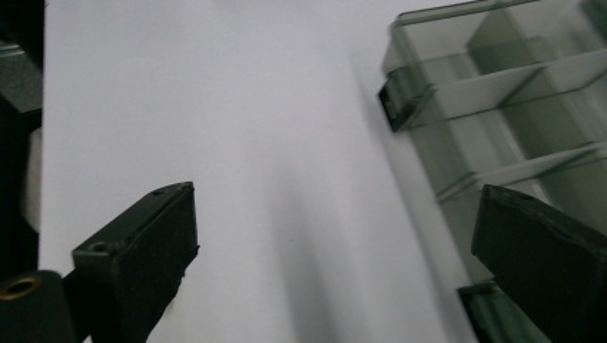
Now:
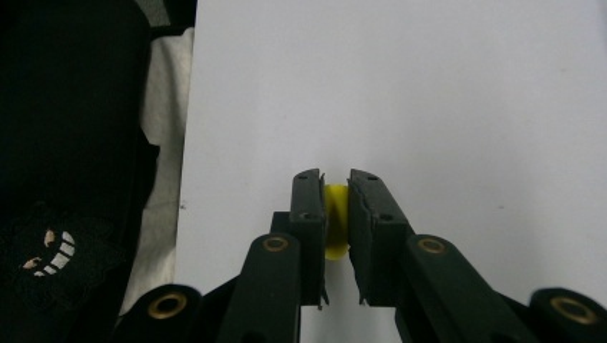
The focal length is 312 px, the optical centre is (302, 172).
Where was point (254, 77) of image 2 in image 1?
[102, 172]
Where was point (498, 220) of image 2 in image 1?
[291, 248]
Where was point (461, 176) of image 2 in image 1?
[263, 220]
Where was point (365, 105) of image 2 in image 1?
[190, 178]
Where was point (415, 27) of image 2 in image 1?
[225, 110]
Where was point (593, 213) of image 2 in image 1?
[354, 228]
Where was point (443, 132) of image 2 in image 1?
[248, 189]
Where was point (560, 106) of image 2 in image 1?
[330, 153]
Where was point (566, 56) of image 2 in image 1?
[332, 115]
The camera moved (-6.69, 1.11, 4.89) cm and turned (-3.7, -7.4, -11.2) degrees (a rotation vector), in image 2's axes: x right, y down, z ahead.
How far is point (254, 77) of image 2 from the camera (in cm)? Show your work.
Same point in image 1: (102, 172)
Lens distortion: small
Corrected for the turn = (102, 172) rotated by (3.7, 7.4, 11.2) degrees = (159, 120)
Shift in x = 159 - 254 = -95 px
Pixels from centre = 159 - 302 = -143 px
Depth = (focal length × move right - pixels from centre × move ahead) / shift = (312 × (-6.69) - (-143) × 4.89) / (-95) = (-2087.28 - (-699.27)) / (-95) = -1388.01 / (-95) = 14.6 cm
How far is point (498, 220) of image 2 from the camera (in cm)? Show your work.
Same point in image 1: (291, 248)
Lens distortion: small
Corrected for the turn = (291, 248) rotated by (3.7, 7.4, 11.2) degrees = (319, 227)
Shift in x = 319 - 498 = -179 px
Pixels from centre = 319 - 302 = 17 px
Depth = (focal length × move right - pixels from centre × move ahead) / shift = (312 × (-6.69) - 17 × 4.89) / (-179) = (-2087.28 - 83.13) / (-179) = -2170.41 / (-179) = 12.1 cm
